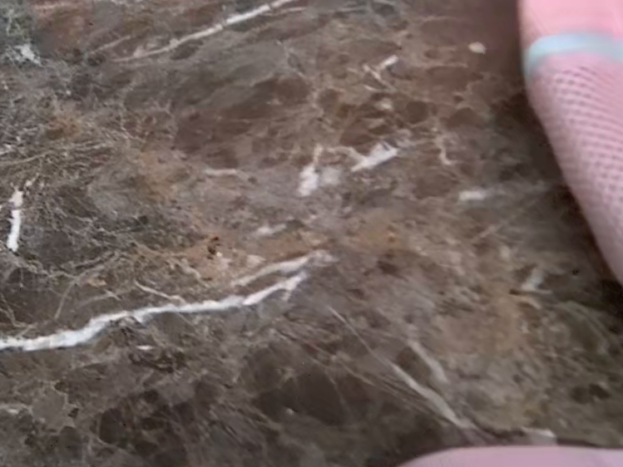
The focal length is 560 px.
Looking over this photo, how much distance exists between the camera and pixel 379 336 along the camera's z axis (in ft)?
0.74

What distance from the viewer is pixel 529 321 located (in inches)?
8.94

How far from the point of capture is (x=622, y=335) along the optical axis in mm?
224

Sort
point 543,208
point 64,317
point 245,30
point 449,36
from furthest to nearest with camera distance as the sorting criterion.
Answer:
point 245,30 > point 449,36 > point 543,208 > point 64,317

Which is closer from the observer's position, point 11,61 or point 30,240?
point 30,240

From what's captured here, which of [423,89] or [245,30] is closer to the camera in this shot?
[423,89]

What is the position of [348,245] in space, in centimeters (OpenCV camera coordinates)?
(1.2, 0.5, 24.8)

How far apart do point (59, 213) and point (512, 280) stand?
19.8 centimetres

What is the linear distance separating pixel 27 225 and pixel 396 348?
18.3 cm

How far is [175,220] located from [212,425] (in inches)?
3.79

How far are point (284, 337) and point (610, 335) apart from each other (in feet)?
0.34

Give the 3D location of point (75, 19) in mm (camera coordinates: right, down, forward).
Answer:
(-155, -136, 362)

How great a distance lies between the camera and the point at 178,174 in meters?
0.28

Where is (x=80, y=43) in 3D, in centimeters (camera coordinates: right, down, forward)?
(-14.5, -11.5, 34.6)

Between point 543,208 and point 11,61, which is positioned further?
point 11,61

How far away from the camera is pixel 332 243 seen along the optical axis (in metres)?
0.25

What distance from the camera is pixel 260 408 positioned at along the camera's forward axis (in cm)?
20.9

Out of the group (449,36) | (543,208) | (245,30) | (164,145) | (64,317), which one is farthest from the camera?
(245,30)

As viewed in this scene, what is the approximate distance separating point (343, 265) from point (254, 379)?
5.8 cm

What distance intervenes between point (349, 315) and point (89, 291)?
11.3 centimetres

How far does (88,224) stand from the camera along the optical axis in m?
0.26

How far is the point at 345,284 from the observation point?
238mm

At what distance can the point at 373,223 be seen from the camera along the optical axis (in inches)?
10.01
